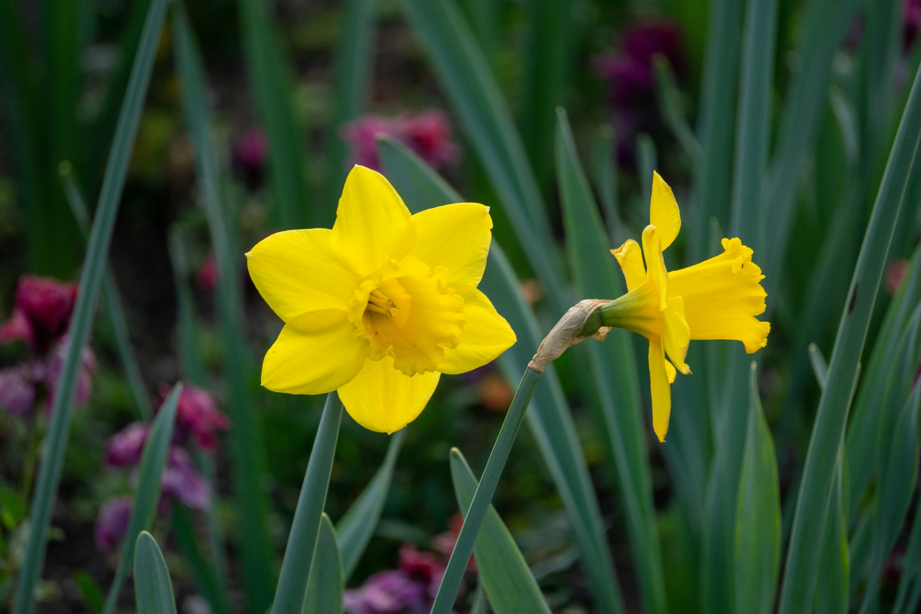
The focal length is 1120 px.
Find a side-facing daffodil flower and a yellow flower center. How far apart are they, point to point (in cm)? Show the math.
Side-facing daffodil flower: pixel (379, 302), depth ≈ 36.6 cm
Yellow flower center: pixel (408, 315), depth ≈ 36.2 cm
Gap in the image plane ≈ 1.0 cm
Depth gap = 36.6 − 36.2 = 0.4 cm
Straight-line distance = √(gap in the image plane² + depth gap²) = √(1.0² + 0.4²) = 1.1 cm
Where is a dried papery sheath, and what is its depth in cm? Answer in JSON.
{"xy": [570, 332], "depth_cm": 36.0}
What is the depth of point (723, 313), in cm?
38.4
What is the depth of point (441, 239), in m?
0.368
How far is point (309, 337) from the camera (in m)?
0.358
